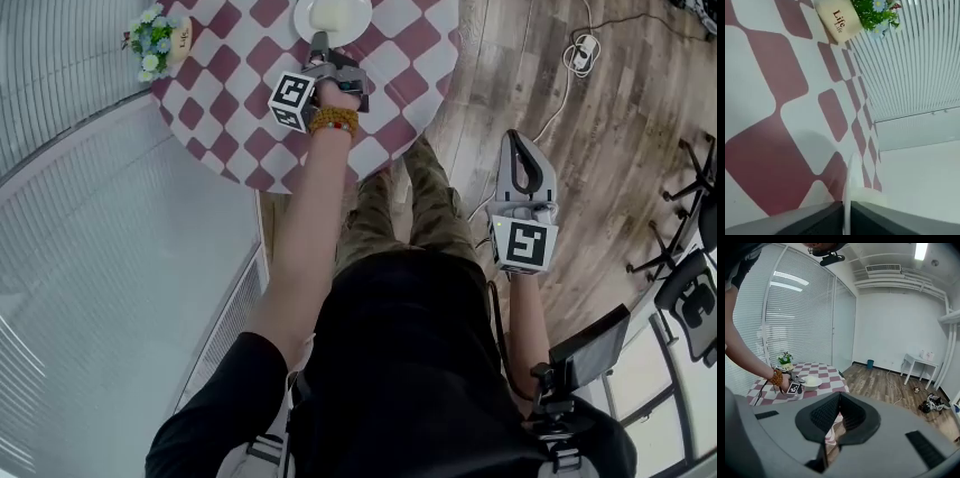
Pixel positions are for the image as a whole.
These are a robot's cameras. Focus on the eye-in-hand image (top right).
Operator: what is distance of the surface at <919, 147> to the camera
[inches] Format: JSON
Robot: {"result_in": 75.9}
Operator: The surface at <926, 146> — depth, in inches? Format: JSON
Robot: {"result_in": 73.0}
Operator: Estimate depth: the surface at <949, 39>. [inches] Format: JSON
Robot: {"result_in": 17.7}
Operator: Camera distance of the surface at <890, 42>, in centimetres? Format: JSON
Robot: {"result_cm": 52.0}
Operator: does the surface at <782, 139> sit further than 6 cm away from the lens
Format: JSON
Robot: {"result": true}
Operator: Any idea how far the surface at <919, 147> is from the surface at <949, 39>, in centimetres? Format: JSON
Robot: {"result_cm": 188.5}
